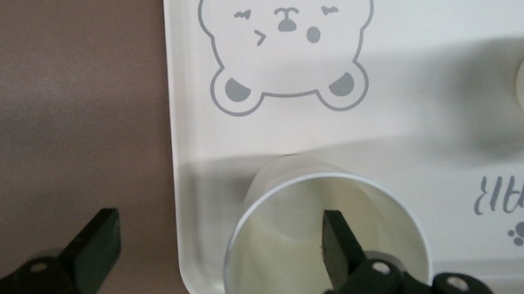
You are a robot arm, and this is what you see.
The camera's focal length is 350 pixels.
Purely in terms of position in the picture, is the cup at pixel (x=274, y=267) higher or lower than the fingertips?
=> lower
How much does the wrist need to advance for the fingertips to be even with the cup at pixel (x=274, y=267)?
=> 0.021 meters
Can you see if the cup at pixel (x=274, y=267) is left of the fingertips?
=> no
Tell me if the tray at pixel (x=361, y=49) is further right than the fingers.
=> yes
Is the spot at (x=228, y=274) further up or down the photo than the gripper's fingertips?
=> down
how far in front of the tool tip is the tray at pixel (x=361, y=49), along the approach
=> 0.050 meters
